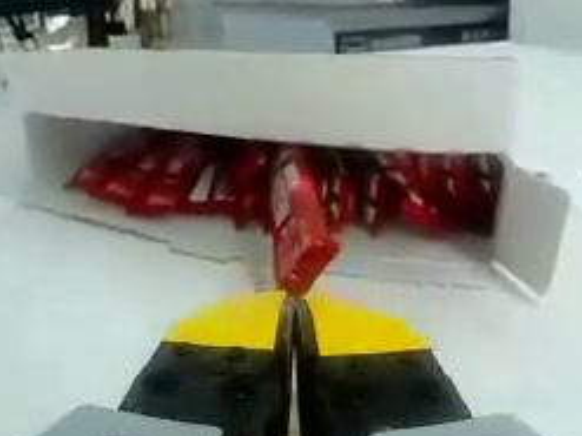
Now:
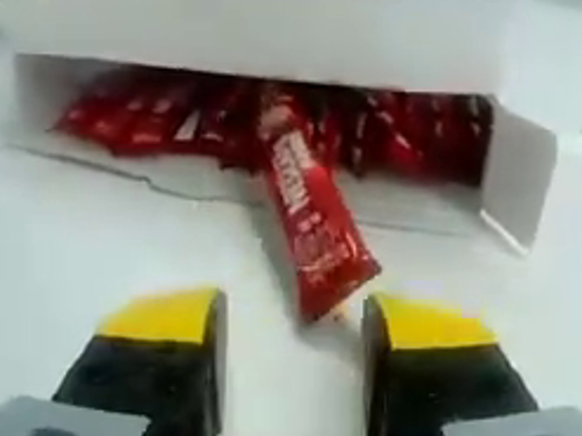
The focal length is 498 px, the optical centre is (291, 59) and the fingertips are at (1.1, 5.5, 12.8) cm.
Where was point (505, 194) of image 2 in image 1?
[517, 244]
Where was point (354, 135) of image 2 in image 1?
[368, 195]
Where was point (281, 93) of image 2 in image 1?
[292, 154]
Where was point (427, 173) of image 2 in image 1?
[440, 228]
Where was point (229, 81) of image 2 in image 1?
[244, 142]
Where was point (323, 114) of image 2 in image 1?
[337, 175]
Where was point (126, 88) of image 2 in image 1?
[138, 150]
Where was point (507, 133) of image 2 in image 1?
[517, 186]
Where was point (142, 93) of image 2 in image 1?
[154, 154]
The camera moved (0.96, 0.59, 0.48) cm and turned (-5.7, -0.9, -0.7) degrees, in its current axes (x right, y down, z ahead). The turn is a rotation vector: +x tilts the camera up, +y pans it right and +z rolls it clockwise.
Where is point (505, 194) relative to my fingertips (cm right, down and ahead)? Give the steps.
Match in image 1: (517, 244)
Lens distortion: too large to triangulate
Depth ≈ 16.9 cm
Right of the camera ≈ 8.0 cm
Down from the camera ≈ 5.1 cm
From the fingertips = (right, down, depth) - fingertips = (8.0, 5.1, 16.9) - (1.1, 5.5, 12.8) = (6.9, -0.4, 4.1) cm
Would the fingertips close on that exact spot? no
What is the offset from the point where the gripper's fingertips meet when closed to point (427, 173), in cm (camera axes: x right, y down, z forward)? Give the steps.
Match in image 1: (440, 228)
Lens distortion: too large to triangulate
Depth ≈ 20.4 cm
Right of the camera ≈ 5.8 cm
Down from the camera ≈ 4.9 cm
From the fingertips = (right, down, depth) - fingertips = (5.8, 4.9, 20.4) - (1.1, 5.5, 12.8) = (4.7, -0.6, 7.6) cm
Would the fingertips close on that exact spot? no
